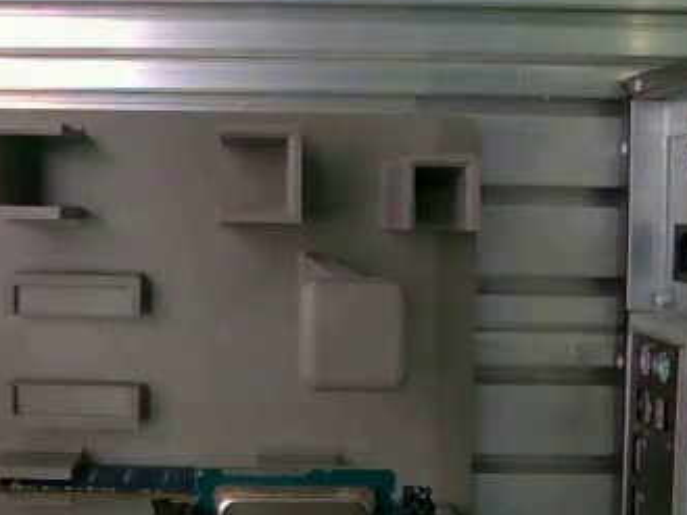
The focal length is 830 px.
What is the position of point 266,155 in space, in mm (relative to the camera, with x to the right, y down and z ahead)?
(-34, -44, 353)

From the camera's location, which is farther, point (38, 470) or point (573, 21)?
point (573, 21)

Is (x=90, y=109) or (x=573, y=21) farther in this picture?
(x=573, y=21)

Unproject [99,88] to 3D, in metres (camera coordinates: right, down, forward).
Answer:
(-0.108, -0.075, 0.353)

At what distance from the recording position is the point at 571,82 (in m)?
0.374

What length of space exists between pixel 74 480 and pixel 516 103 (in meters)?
0.250

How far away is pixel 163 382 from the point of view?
14.01 inches

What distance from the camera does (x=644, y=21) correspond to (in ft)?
1.233

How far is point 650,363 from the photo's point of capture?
353 mm

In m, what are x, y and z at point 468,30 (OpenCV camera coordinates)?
(0.055, -0.101, 0.368)

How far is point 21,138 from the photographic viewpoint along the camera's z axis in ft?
1.087

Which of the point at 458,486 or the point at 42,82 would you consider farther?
the point at 458,486

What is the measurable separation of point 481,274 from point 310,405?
95mm

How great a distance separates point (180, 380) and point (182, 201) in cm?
7.8

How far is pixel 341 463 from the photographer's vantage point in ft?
1.198

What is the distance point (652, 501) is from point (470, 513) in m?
0.075

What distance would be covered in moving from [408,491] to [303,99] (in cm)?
23.4

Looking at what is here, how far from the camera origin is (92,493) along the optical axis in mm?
336

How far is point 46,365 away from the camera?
1.147 feet

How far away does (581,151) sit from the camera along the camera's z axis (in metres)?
0.377

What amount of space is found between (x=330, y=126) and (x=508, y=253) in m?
0.097
